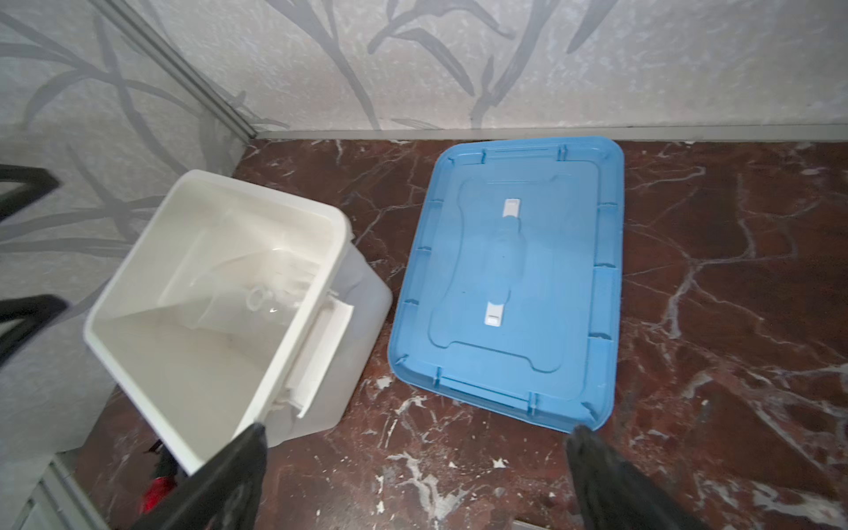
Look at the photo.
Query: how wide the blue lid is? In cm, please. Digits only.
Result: 25.1
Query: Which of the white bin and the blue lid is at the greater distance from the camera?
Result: white bin
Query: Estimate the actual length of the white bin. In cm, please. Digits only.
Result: 34.5
